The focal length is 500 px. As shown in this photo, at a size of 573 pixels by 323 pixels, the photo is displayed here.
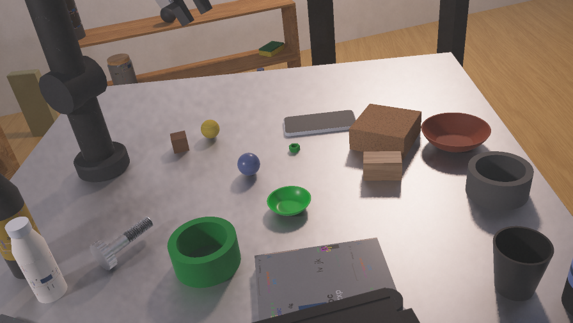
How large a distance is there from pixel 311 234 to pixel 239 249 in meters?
0.117

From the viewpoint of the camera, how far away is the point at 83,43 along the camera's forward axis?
167.9 cm

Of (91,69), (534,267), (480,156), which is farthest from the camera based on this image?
(91,69)

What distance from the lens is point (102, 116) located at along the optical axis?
960 mm

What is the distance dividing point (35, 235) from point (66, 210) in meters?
0.234

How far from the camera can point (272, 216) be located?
0.844 metres

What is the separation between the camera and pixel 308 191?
85.8cm

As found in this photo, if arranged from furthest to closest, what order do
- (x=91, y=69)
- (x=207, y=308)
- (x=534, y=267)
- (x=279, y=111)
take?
(x=279, y=111) → (x=91, y=69) → (x=207, y=308) → (x=534, y=267)

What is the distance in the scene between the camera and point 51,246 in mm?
838

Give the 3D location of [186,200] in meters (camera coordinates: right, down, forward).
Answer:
(-0.180, 0.071, 0.904)

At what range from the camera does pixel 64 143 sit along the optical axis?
1130 mm

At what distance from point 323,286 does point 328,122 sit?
1.528ft

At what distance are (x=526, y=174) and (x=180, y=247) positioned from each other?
0.549 m

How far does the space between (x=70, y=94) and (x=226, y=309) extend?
0.468 m

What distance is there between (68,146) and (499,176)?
0.888 meters

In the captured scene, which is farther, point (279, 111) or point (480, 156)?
point (279, 111)

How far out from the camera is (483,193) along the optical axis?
79.5cm

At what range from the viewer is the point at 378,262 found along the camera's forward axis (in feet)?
2.321

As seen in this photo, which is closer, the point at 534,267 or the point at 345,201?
the point at 534,267

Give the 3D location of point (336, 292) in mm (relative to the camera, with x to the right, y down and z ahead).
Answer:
(66, 174, 670)

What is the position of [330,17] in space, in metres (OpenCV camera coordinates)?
(0.214, -0.692, 2.427)

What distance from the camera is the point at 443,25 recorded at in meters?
1.998
